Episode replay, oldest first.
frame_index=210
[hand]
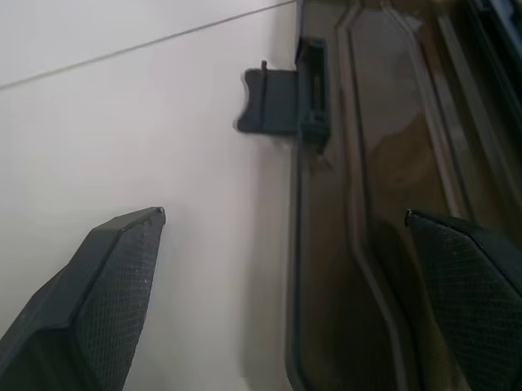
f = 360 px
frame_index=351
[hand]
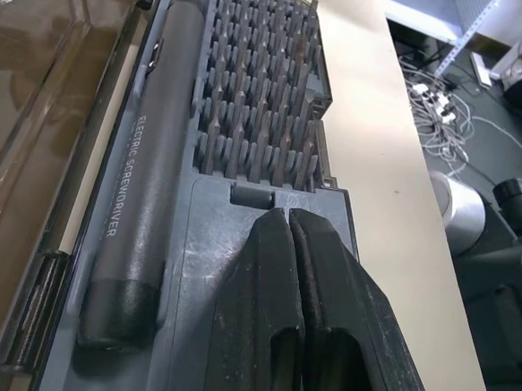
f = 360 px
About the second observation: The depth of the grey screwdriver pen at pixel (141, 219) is 8.3 centimetres.
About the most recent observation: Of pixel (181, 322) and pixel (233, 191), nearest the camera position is pixel (181, 322).
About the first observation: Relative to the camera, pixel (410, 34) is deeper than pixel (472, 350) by 9.2 centimetres.
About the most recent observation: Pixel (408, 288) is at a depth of 13.0 centimetres.
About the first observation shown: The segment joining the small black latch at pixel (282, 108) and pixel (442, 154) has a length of 5.9 centimetres.
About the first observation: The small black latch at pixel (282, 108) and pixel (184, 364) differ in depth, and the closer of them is pixel (184, 364).
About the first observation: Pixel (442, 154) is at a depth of 12.7 centimetres.
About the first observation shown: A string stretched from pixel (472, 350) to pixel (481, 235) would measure 2.3 centimetres.
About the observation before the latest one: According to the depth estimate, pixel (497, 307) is 6.4 centimetres from the camera.
